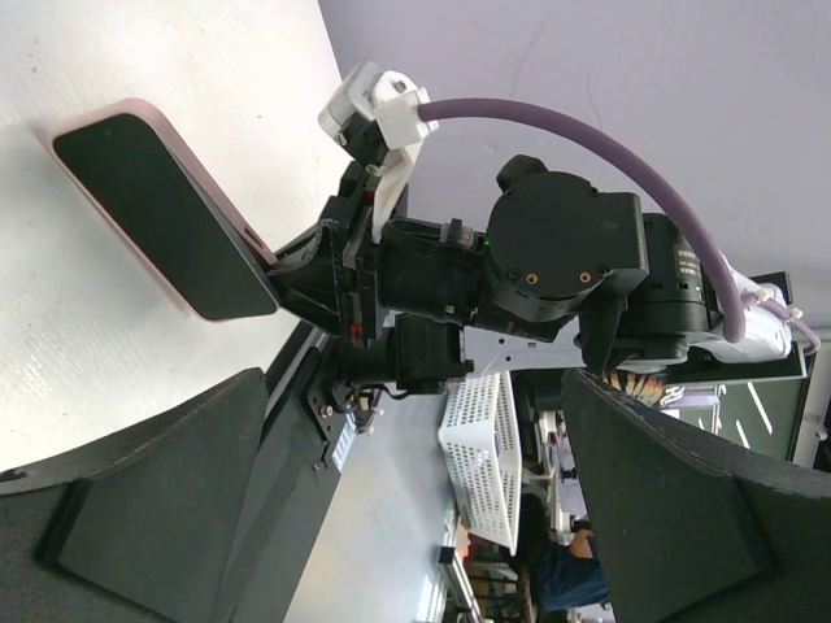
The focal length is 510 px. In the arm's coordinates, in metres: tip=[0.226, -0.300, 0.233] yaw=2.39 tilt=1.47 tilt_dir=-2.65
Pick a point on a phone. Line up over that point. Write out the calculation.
Phone: pixel (122, 152)
Spot straight below the gripper: left of the picture
Offset right in the picture ≈ 0.014 m
Offset up in the picture ≈ 0.128 m
Picture right, in the arm's axes = (cos(yaw), sin(yaw)) = (cos(2.39), sin(2.39)) = (-0.731, 0.683)
Picture up, in the arm's axes = (-sin(yaw), cos(yaw)) = (-0.683, -0.731)
Move = offset right × picture right + offset up × picture up = 0.014 × (-0.731, 0.683) + 0.128 × (-0.683, -0.731) = (-0.098, -0.084) m
New position = tip + move = (0.226, -0.300) + (-0.098, -0.084) = (0.128, -0.384) m
Length of the move = √((-0.098)² + (-0.084)²) = 0.129 m
Lined up before moving (within 0.02 m)? 0.129 ≥ 0.02, so no
